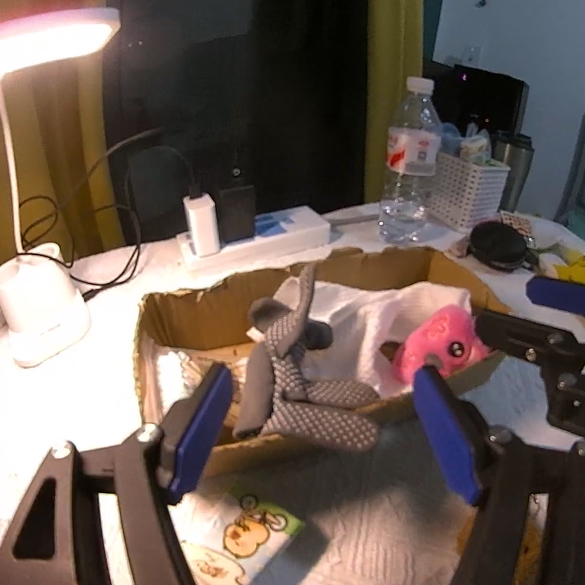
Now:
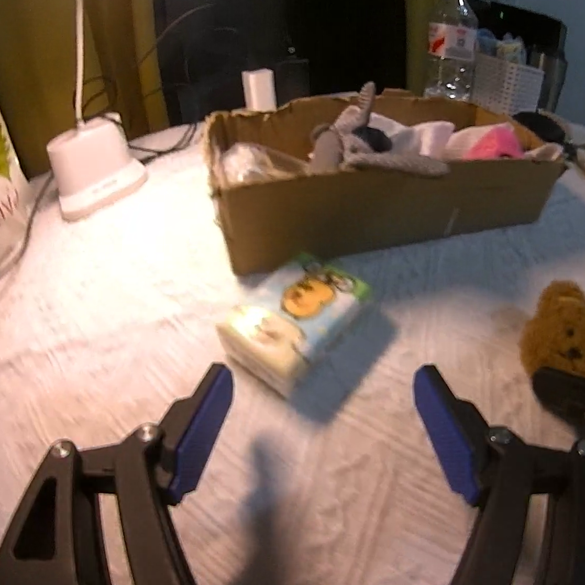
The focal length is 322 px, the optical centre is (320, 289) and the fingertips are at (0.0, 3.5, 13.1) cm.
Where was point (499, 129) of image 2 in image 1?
[452, 306]
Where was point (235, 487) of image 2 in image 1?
out of view
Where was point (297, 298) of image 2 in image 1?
[236, 537]
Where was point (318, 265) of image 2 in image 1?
[253, 500]
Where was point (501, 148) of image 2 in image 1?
[452, 335]
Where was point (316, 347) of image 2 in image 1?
[255, 578]
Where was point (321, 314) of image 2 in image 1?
[257, 553]
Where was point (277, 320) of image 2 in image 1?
[221, 558]
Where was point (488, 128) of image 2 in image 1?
[440, 300]
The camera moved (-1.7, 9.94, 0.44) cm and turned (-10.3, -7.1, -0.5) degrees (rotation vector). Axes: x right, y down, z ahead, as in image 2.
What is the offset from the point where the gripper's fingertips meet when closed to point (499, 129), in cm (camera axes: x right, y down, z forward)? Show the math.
Match in image 1: (452, 306)
Lens distortion: too large to triangulate
Depth by eye ≈ 19.5 cm
Right of the camera ≈ 13.7 cm
Down from the camera ≈ -12.2 cm
From the fingertips = (right, down, depth) - fingertips = (13.7, -12.2, 19.5) - (0.0, 3.5, 13.1) = (13.7, -15.7, 6.4) cm
Would closing now pinch that exact spot? no
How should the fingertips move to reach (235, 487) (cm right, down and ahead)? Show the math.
Match in image 1: out of view, so can't triangulate
Depth by eye ≈ 11.1 cm
Right of the camera ≈ -3.5 cm
Down from the camera ≈ 8.2 cm
From the fingertips = (right, down, depth) - fingertips = (-3.5, 8.2, 11.1) - (0.0, 3.5, 13.1) = (-3.5, 4.7, -2.0) cm
Would closing now pinch that exact spot? no
